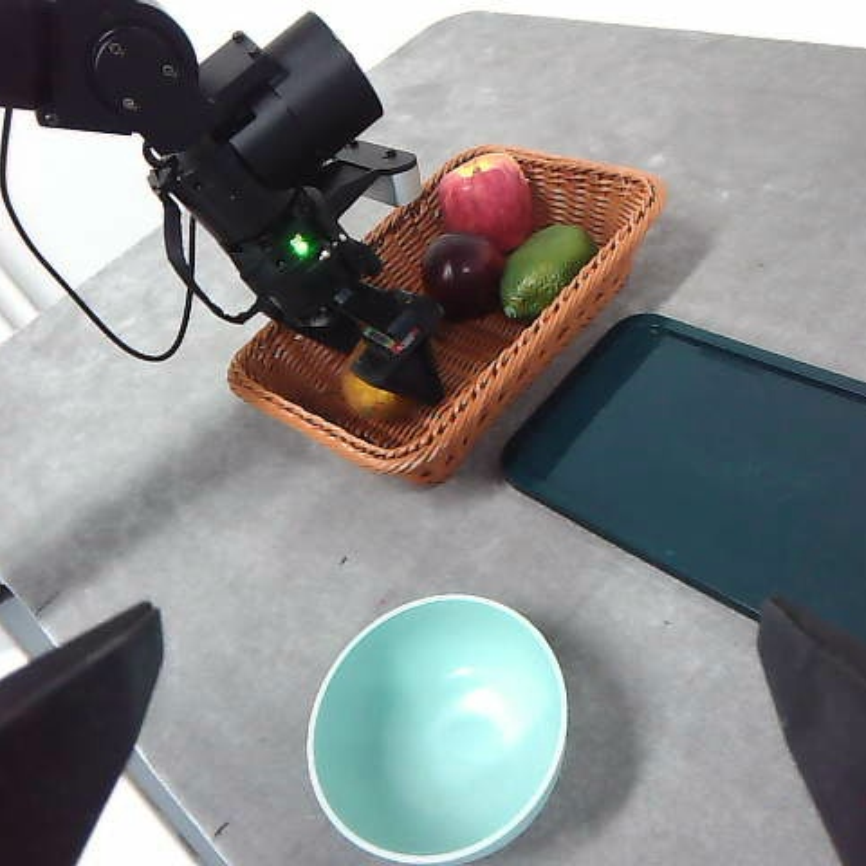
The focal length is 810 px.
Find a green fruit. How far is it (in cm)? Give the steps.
Pixel: (545, 269)
Edges: (501, 308), (582, 227)
Apparent size = sqrt((582 - 501)^2 + (308 - 227)^2) = 115 px
True size ≈ 7.7 cm
Distance = focal length * true size / apparent size = 810 * 7.7 / 115 = 54.2 cm
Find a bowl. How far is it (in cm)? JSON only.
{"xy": [437, 724], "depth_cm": 41.2}
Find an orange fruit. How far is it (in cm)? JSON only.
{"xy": [370, 399], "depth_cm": 53.9}
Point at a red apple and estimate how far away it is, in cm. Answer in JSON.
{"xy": [486, 197], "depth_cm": 59.1}
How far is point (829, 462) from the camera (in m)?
0.451
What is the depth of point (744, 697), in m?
0.387
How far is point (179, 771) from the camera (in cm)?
44.2
